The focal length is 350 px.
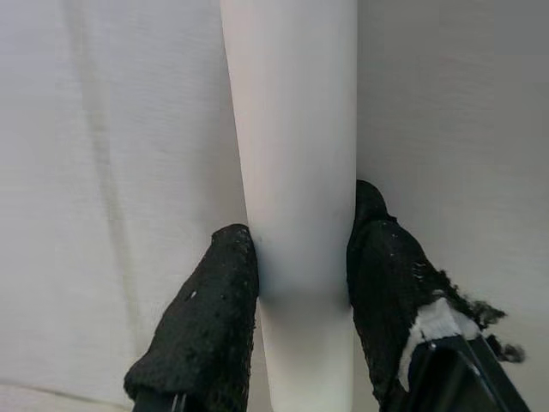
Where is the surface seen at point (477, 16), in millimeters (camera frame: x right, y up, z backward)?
(46, 44, -80)

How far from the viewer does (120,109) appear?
0.111 metres

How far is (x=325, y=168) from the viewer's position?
0.244 ft

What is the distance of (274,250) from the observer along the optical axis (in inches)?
3.21

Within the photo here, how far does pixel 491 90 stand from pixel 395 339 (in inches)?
2.59

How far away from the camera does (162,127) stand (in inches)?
4.31

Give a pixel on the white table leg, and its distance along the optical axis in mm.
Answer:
(297, 154), 73 mm

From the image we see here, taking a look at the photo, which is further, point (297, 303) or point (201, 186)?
point (201, 186)

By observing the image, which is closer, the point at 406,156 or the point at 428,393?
the point at 428,393

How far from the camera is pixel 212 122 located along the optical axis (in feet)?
0.340

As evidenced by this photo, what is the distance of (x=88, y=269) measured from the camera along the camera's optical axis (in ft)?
0.460

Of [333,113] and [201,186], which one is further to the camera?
[201,186]

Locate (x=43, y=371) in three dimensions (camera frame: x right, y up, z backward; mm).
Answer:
(-117, -82, -171)

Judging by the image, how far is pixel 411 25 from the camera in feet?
0.271

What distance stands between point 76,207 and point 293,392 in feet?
0.334

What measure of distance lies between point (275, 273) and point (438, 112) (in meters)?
0.059

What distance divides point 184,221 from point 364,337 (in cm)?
7.2

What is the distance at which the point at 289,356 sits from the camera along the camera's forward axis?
0.313 ft
